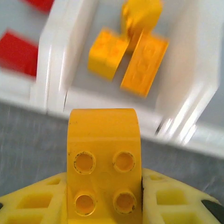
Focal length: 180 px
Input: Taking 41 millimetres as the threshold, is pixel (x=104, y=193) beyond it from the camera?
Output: Yes
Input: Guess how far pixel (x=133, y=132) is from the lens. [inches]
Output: 3.2 inches
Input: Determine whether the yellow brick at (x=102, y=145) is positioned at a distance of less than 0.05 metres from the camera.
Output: No
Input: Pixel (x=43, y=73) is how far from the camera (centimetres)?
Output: 14.6 centimetres
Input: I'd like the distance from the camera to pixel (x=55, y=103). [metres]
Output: 0.162 metres
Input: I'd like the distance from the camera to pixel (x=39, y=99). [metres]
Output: 0.160 metres
